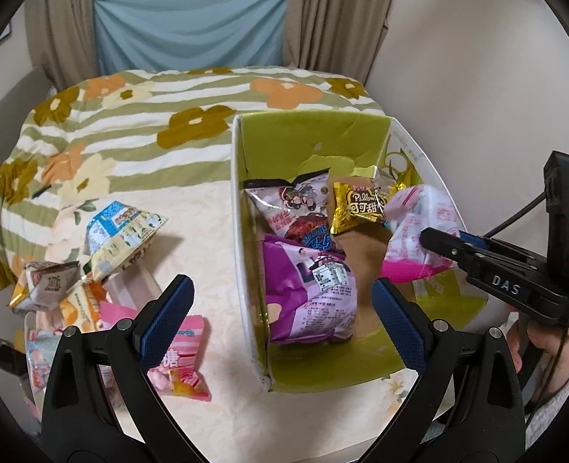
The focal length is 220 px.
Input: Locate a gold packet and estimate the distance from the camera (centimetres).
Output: (360, 207), 29.3 centimeters
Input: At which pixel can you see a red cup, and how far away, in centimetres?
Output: red cup not found
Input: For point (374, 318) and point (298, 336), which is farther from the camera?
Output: point (374, 318)
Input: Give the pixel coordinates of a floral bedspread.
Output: (138, 112)
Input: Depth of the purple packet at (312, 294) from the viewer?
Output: about 19.4 centimeters
